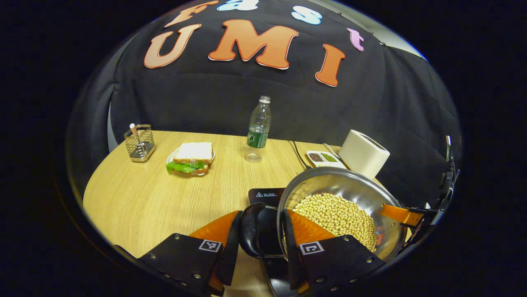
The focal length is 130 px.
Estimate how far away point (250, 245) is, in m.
0.084
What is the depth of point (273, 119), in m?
0.606
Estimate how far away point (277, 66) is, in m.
0.459
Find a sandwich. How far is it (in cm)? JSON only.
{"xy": [191, 162], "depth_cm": 30.3}
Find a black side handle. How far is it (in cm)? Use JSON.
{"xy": [249, 230], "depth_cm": 9.9}
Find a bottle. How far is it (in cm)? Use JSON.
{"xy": [260, 116], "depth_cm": 35.4}
